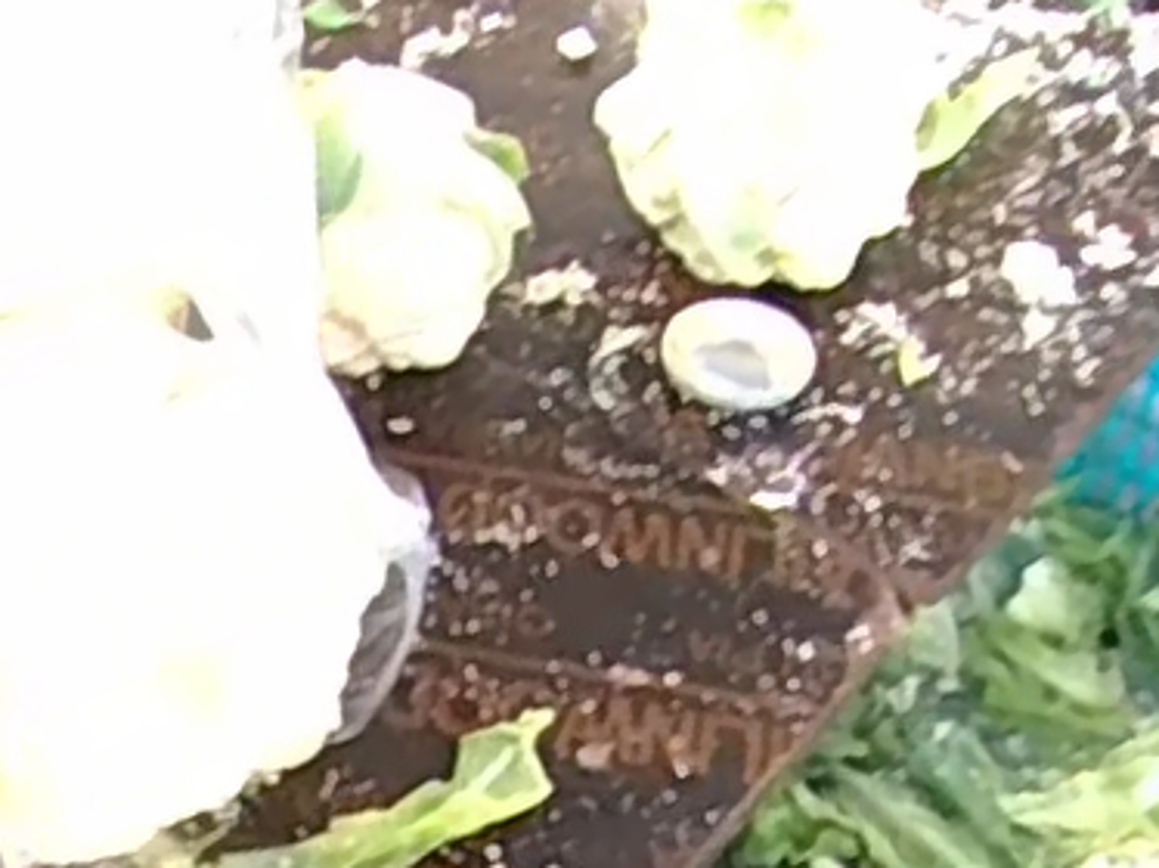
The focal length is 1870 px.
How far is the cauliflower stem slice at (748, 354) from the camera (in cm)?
83.3
